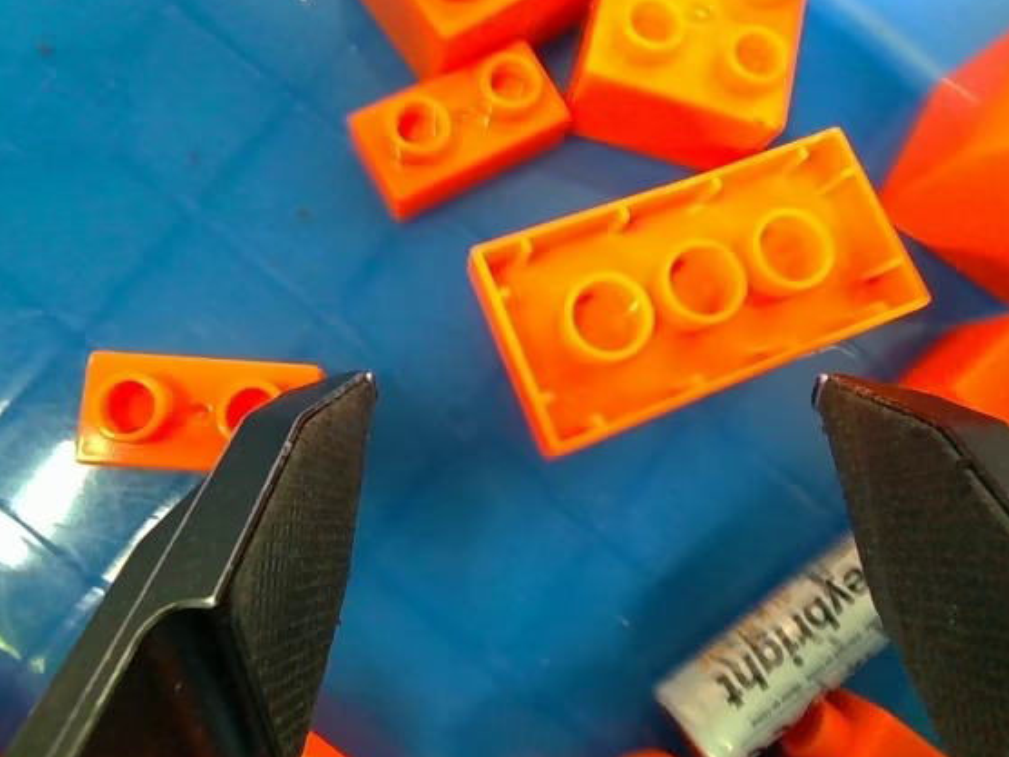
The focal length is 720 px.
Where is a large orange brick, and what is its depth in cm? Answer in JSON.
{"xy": [683, 75], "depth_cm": 11.3}
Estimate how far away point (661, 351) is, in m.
0.107
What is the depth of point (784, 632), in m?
0.110
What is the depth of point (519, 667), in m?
0.115
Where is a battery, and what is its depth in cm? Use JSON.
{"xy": [752, 683], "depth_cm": 10.8}
